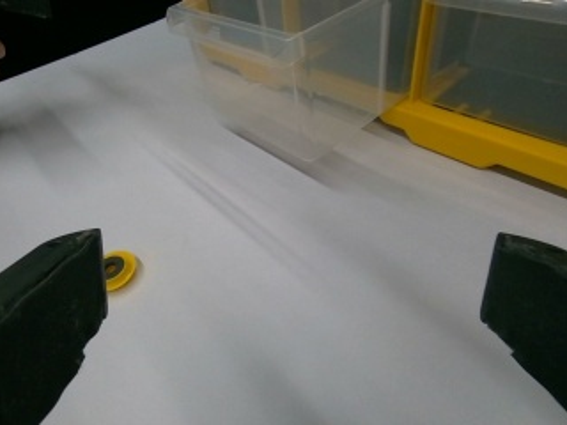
need distance pixel [415, 167] to pixel [225, 144]
I need it in centimeters. Use a full sentence.
Answer:
Pixel [415, 167] and pixel [225, 144] sit about 14.4 cm from each other.
Say which is more distant from the camera: pixel [415, 167] or pixel [286, 309]. Use a full sentence.
Answer:
Between pixel [415, 167] and pixel [286, 309], the one lying at greater depth is pixel [415, 167].
How far away from the viewer does pixel [468, 340] sit in centimeters? Use a full sentence.
Answer:
From the look of it, pixel [468, 340] is 17.5 cm from the camera.
Would you say pixel [374, 146] sits under 53 cm away from the camera? (yes/no)
Answer:
yes
Please report the distance between the lens and pixel [225, 144]. I need it in centimeters. Use a full sentence.
Answer:
The image puts pixel [225, 144] at a depth of 30.9 cm.
